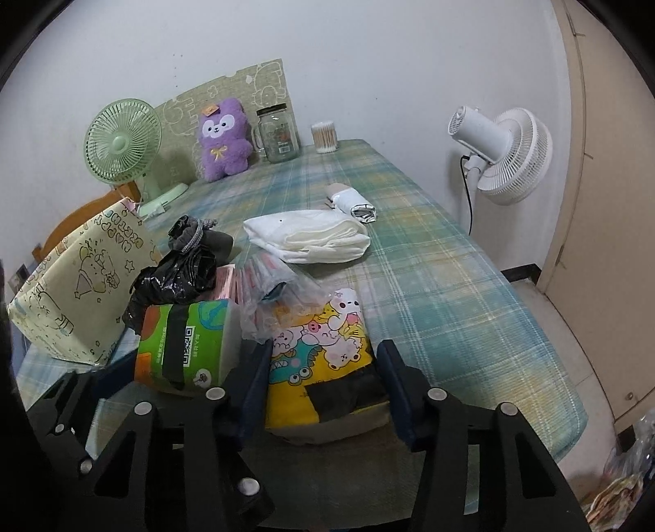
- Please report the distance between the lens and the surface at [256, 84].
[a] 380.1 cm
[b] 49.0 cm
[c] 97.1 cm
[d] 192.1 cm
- b
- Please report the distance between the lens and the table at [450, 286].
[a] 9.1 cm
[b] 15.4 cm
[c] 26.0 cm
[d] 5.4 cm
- b
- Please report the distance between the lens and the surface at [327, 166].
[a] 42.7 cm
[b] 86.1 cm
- a
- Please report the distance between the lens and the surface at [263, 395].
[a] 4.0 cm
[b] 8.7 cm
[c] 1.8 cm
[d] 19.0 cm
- b
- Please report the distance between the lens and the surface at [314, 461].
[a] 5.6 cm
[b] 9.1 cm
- b
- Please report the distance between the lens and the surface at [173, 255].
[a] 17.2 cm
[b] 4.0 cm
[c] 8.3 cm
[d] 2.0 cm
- a
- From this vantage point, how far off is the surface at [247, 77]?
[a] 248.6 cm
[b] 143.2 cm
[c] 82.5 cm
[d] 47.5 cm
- d
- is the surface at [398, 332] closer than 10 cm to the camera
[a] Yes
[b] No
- b
